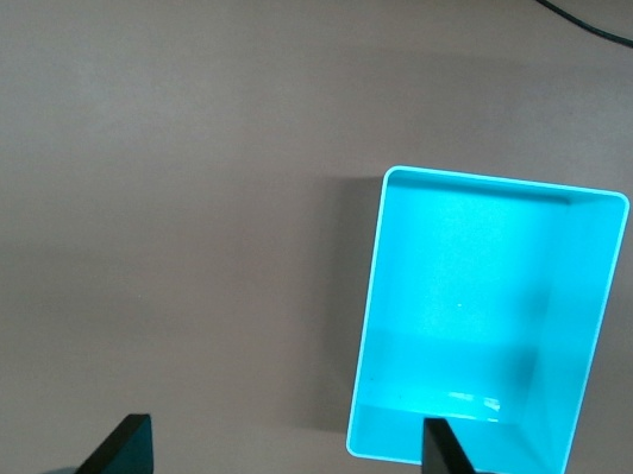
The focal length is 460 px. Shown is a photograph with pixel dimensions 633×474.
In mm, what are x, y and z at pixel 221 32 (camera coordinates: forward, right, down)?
(526, -106, -229)

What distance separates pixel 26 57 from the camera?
1.790 ft

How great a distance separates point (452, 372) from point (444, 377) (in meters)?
0.012

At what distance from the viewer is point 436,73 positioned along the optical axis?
20.28 inches

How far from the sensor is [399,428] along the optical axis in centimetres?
51.9

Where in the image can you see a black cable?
(605, 33)

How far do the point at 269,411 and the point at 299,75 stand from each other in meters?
0.410

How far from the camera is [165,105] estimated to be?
54.1 centimetres

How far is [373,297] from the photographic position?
21.56 inches

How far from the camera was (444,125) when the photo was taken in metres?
0.521

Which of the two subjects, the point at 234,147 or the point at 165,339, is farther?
the point at 165,339

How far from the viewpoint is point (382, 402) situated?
562 mm

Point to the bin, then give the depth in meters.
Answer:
(581,329), 0.456 meters

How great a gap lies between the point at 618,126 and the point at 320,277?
37.3cm

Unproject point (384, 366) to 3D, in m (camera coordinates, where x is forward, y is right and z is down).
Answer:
(0.557, 0.084, 0.159)

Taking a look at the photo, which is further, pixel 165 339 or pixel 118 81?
pixel 165 339

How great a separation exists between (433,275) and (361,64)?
0.830 feet

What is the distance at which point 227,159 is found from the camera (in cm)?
54.3
